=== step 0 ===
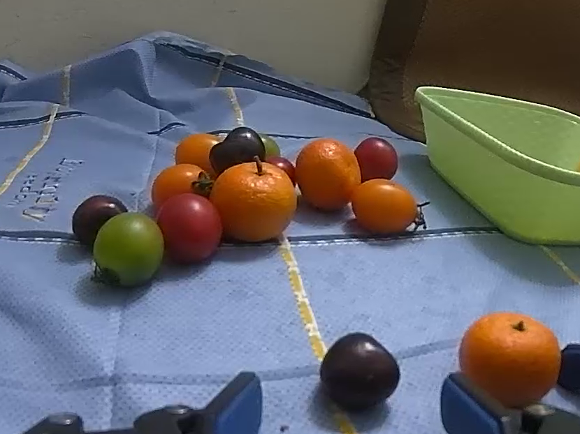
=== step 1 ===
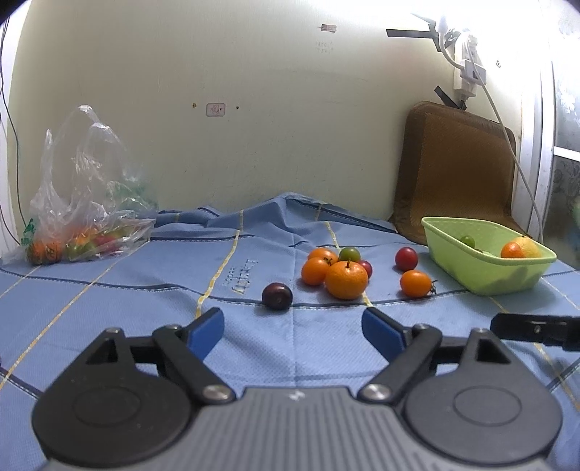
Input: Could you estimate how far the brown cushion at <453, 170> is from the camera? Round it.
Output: 48 centimetres
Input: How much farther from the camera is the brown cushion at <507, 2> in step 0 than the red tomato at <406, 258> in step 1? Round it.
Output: 19 centimetres
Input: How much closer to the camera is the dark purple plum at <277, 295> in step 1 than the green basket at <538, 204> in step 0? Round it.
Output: 4 centimetres
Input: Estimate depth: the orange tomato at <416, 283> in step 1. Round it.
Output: 25 centimetres
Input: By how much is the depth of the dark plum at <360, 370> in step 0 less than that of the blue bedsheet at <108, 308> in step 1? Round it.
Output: 5 centimetres
